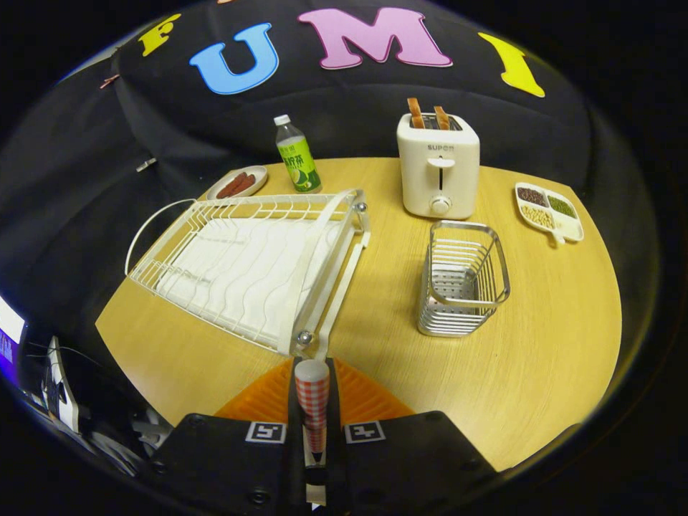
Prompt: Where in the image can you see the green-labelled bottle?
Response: (296, 158)

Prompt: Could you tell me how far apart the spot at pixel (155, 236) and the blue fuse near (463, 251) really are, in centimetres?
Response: I can't answer that: there isn't a blue fuse in the photo.

